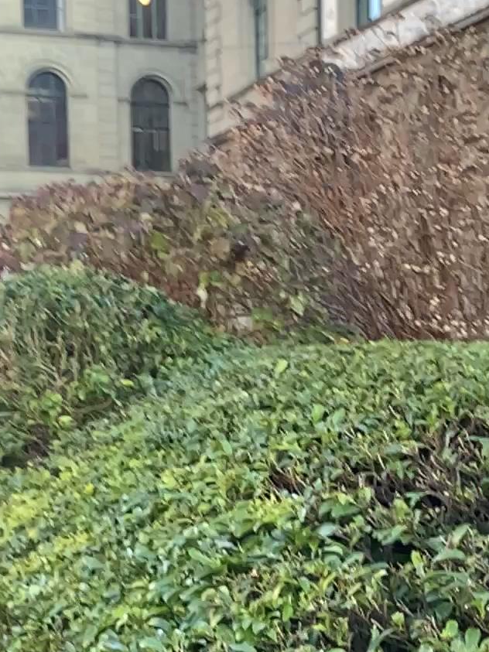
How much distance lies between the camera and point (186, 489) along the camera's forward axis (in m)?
4.00

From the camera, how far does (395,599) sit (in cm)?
263

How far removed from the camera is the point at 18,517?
4.79m

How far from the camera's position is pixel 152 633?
3.01 metres

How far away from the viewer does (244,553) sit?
3.23 meters

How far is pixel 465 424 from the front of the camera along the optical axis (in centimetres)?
349
